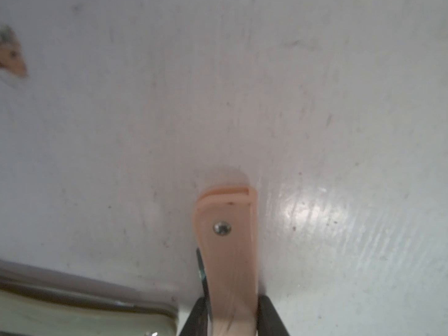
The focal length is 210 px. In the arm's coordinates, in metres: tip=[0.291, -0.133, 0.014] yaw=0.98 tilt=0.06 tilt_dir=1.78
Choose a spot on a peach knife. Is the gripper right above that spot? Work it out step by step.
Peach knife: pixel (229, 266)
Going straight down, the gripper lands at: (216, 296)
Error right in the picture ≈ 0.004 m
Error up in the picture ≈ 0.029 m
Picture right, in the arm's axes = (cos(yaw), sin(yaw)) = (cos(0.98), sin(0.98)) = (0.557, 0.830)
Picture up, in the arm's axes = (-sin(yaw), cos(yaw)) = (-0.830, 0.557)
Move = error right × picture right + error up × picture up = 0.004 × (0.557, 0.830) + 0.029 × (-0.830, 0.557) = (-0.022, 0.019) m
Target = tip + move = (0.291, -0.133) + (-0.022, 0.019) = (0.269, -0.114) m
Distance to move = √((-0.022)² + 0.019²) = 0.029 m
Lined up (within 0.02 m)? 0.029 ≥ 0.02, so no
